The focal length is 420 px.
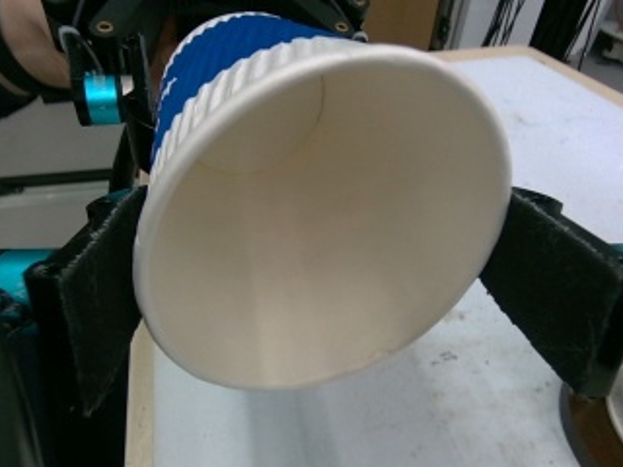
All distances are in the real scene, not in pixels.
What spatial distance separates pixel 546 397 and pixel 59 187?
5.512 ft

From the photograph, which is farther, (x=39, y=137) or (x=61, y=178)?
(x=39, y=137)

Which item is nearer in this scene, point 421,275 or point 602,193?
point 421,275

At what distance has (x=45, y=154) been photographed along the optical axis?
1.653 m

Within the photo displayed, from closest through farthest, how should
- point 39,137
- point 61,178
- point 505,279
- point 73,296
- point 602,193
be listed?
1. point 73,296
2. point 505,279
3. point 602,193
4. point 61,178
5. point 39,137

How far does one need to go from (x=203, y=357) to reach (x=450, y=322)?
20.3 cm

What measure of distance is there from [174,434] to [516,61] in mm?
624

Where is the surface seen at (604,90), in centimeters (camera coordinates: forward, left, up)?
(53.6, -35.6, 17.4)

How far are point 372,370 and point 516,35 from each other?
145.3 cm

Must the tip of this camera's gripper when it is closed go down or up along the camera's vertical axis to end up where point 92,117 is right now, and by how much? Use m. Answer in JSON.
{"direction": "up", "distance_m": 0.044}

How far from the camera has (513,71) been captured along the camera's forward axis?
1.876ft

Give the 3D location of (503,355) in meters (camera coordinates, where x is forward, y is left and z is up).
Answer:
(0.244, -0.107, -0.068)

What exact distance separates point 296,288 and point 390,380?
0.138m

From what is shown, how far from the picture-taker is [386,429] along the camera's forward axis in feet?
0.687

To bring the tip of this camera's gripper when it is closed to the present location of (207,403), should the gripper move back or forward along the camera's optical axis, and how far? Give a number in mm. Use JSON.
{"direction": "forward", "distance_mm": 102}

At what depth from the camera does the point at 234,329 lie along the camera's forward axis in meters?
0.099

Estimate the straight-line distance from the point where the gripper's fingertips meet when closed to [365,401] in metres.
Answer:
0.136

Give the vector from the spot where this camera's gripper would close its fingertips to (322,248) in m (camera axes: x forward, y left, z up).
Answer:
(0.013, -0.002, 0.002)

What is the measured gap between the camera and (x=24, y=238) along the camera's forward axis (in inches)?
51.47

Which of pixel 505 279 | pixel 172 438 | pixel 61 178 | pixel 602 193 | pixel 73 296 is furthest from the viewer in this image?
pixel 61 178

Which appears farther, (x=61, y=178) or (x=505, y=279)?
(x=61, y=178)

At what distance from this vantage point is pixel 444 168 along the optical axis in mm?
98

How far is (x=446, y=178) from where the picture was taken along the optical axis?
0.325 ft

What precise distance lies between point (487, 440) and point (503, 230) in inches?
6.04

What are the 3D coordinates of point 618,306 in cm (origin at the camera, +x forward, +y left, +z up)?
(7.1, -4.9, -1.2)

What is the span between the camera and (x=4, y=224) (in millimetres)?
1350

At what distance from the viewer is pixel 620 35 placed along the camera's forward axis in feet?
8.160
